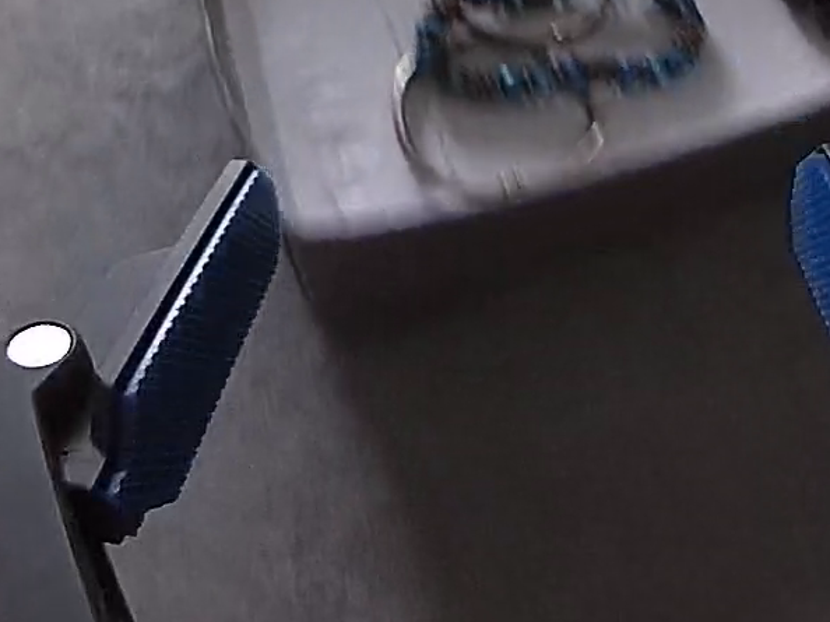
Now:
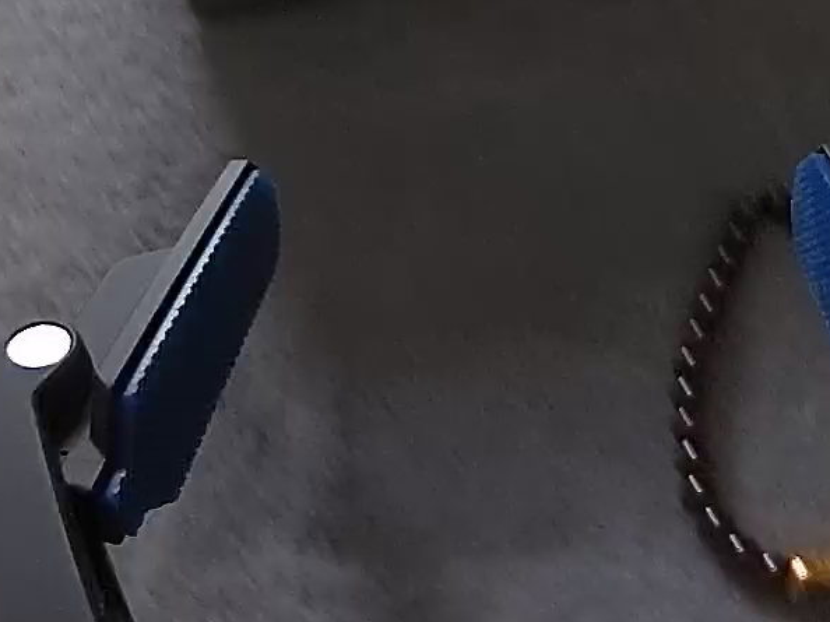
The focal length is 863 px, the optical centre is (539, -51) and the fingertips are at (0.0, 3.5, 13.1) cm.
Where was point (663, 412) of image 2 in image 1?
out of view
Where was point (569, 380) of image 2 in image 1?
out of view
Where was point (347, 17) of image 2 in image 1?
[493, 331]
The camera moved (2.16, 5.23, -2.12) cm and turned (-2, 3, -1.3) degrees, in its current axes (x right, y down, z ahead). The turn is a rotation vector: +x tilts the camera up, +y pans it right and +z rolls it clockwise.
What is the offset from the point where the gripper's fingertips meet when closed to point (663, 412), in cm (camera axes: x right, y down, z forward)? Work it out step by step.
Match in image 1: out of view, so can't triangulate
Depth by eye ≈ 12.0 cm
Right of the camera ≈ 1.9 cm
Down from the camera ≈ 7.2 cm
From the fingertips = (right, down, depth) - fingertips = (1.9, 7.2, 12.0) - (0.0, 3.5, 13.1) = (1.9, 3.7, -1.1) cm
Would the fingertips close on that exact spot? no
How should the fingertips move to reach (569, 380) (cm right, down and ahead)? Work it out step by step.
Match in image 1: out of view, so can't triangulate
Depth by eye ≈ 12.3 cm
Right of the camera ≈ 0.5 cm
Down from the camera ≈ 6.7 cm
From the fingertips = (right, down, depth) - fingertips = (0.5, 6.7, 12.3) - (0.0, 3.5, 13.1) = (0.5, 3.2, -0.8) cm
Would the fingertips close on that exact spot? no
